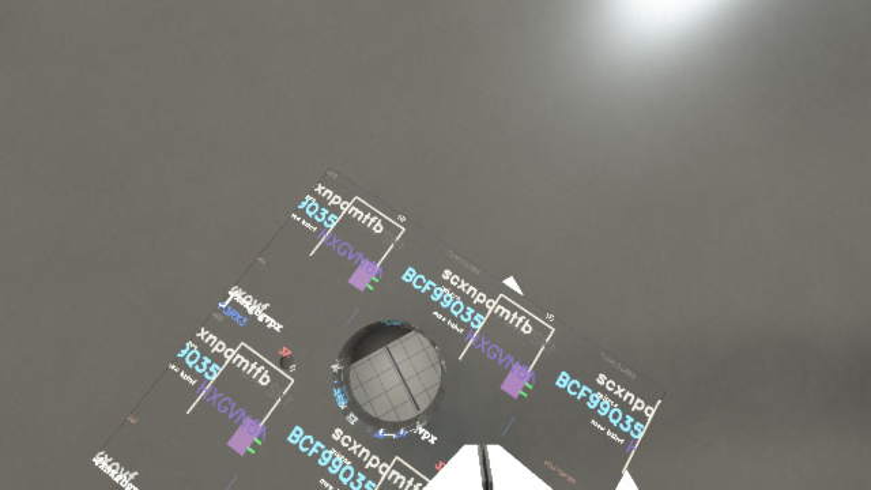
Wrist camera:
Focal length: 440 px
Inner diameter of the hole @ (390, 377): 2 inches
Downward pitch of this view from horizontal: 76°
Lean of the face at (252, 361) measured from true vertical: 90°
